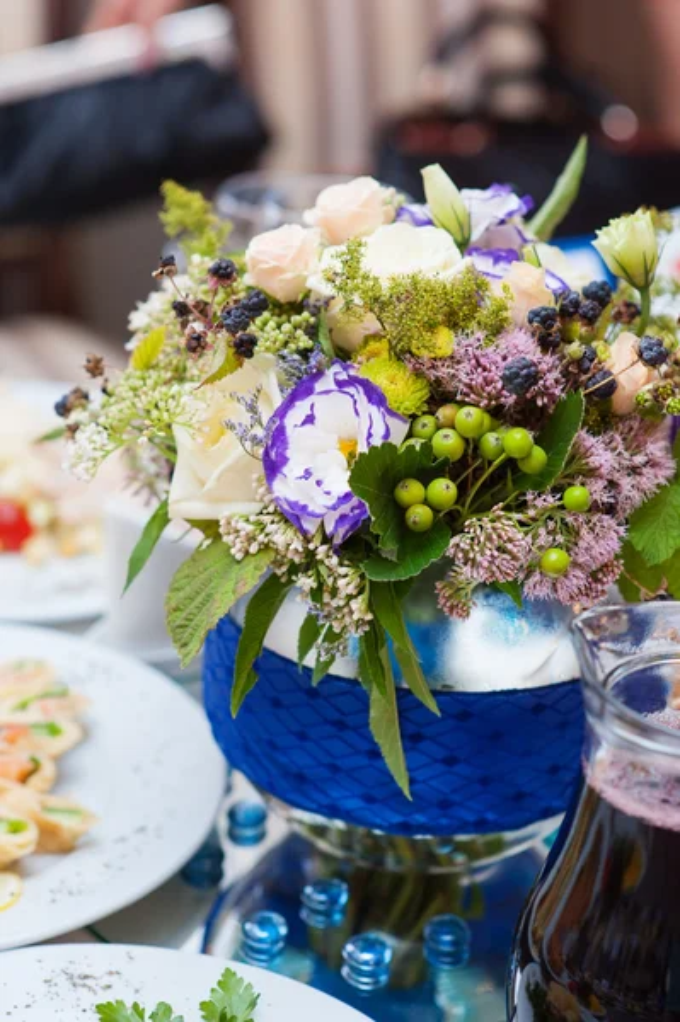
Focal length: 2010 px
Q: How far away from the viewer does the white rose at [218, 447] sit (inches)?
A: Estimated at 30.8 in.
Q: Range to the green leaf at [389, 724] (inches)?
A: Maybe 31.0 in.
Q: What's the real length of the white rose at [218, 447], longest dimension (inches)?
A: around 2.7 in
